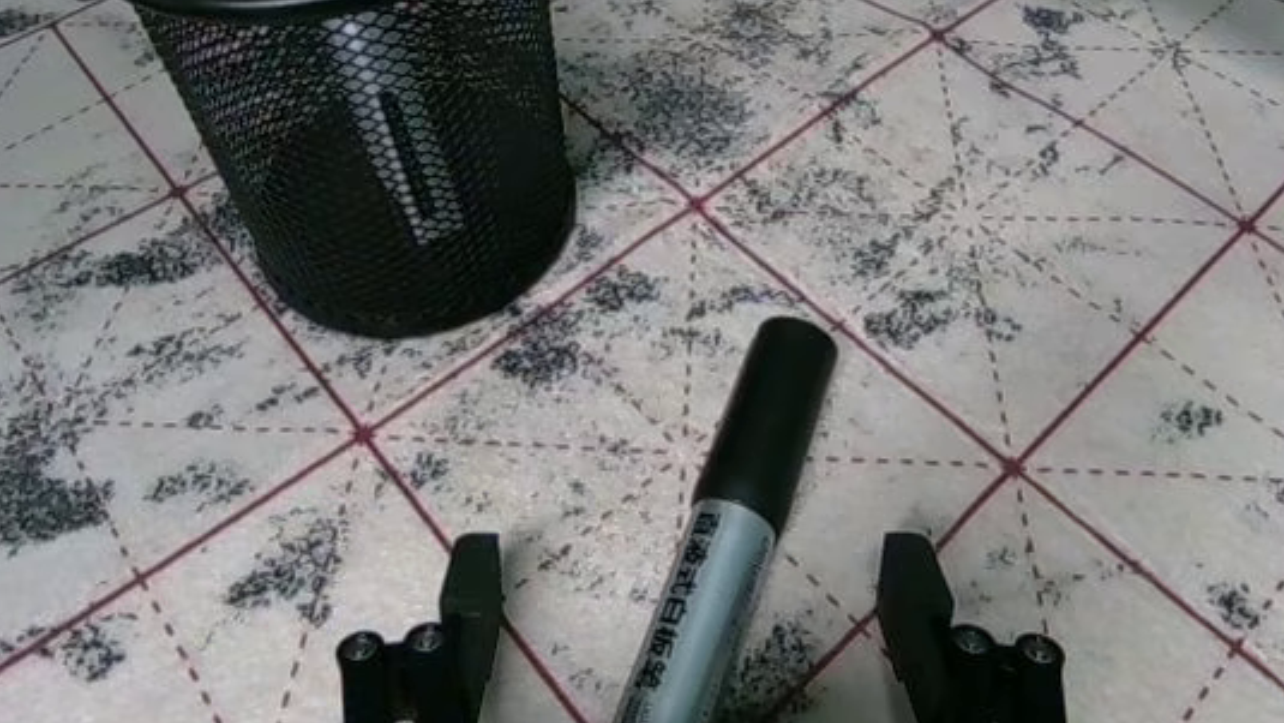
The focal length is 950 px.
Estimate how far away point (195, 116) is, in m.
0.18
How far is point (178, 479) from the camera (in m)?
0.20
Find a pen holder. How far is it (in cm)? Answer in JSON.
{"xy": [330, 51], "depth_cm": 16.0}
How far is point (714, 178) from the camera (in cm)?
25.6
